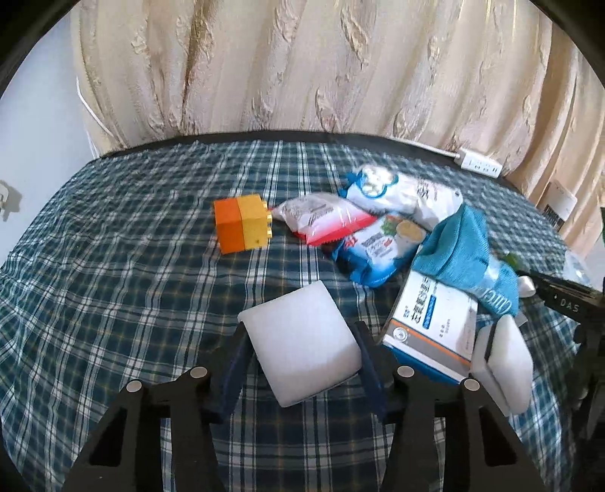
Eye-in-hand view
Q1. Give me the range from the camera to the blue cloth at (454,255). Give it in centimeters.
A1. 13.1

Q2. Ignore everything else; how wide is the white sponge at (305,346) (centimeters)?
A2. 4.2

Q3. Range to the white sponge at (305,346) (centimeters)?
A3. 9.6

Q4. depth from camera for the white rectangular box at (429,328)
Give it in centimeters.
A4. 12.4

